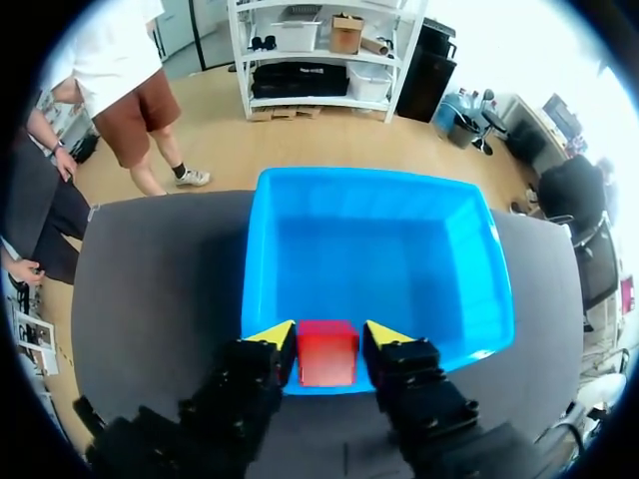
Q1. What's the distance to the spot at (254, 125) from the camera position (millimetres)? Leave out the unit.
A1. 1283

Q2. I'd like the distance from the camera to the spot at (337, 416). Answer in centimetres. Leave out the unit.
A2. 15.4

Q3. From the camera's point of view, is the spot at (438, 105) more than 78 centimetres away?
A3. Yep.

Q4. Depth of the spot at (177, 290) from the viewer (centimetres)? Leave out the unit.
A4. 18.9

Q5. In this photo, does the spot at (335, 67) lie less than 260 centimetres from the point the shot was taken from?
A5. Yep.

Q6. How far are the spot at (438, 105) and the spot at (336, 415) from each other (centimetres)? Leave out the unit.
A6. 203.9

